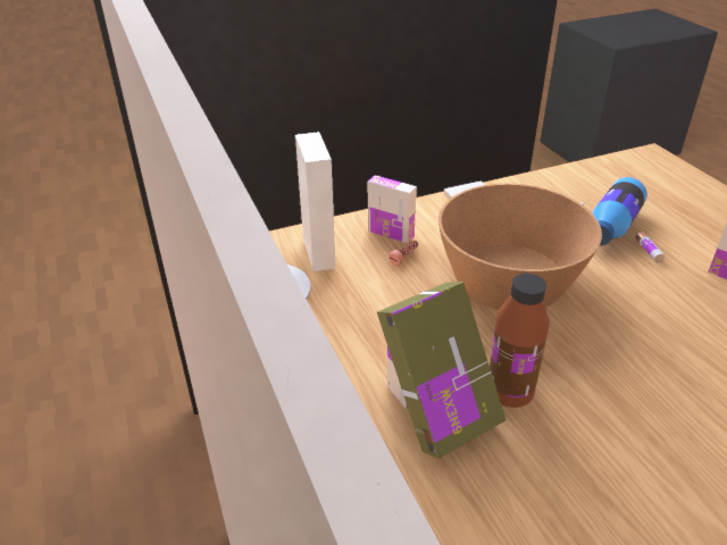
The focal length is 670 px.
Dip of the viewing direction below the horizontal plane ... 37°
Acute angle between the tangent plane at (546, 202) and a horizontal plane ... 75°
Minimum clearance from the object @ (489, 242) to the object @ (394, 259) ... 0.05 m
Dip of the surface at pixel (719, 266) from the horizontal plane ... 90°
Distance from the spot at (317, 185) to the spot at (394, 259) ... 0.15 m
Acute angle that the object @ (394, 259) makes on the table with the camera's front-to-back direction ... 41°
